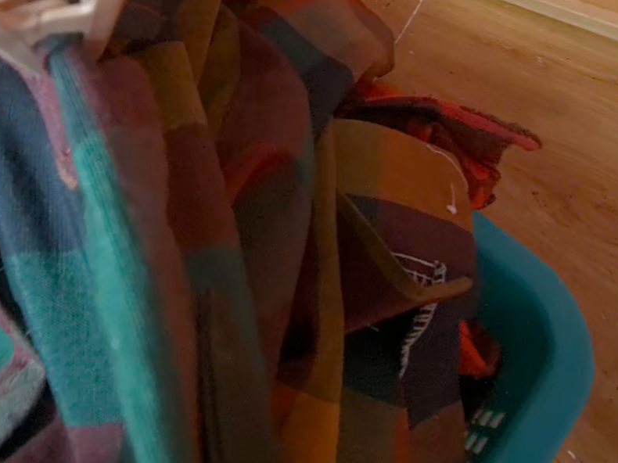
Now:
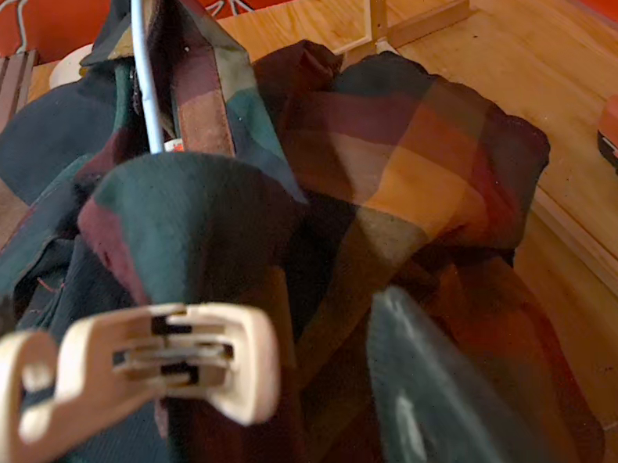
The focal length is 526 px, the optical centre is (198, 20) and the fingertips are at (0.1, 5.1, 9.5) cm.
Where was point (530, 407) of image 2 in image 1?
[339, 24]
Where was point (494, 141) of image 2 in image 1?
out of view
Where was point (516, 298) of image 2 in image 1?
out of view
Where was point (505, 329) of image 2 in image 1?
out of view
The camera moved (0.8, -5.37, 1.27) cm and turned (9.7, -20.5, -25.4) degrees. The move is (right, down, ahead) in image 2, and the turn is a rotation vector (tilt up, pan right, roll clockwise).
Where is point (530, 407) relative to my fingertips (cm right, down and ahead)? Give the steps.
Same point in image 1: (339, 24)
Lens distortion: small, but non-square pixels can throw off triangulation
Depth ≈ 21.6 cm
Right of the camera ≈ 13.7 cm
Down from the camera ≈ 14.9 cm
From the fingertips = (right, down, depth) − fingertips = (13.7, 14.9, 21.6) − (0.1, 5.1, 9.5) = (13.6, 9.8, 12.1) cm
Between the fingers? no
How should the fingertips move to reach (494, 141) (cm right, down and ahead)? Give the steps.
Same point in image 1: out of view, so can't triangulate
Depth ≈ 29.2 cm
Right of the camera ≈ 16.4 cm
Down from the camera ≈ 6.3 cm
From the fingertips = (right, down, depth) − fingertips = (16.4, 6.3, 29.2) − (0.1, 5.1, 9.5) = (16.3, 1.2, 19.7) cm
Between the fingers? no
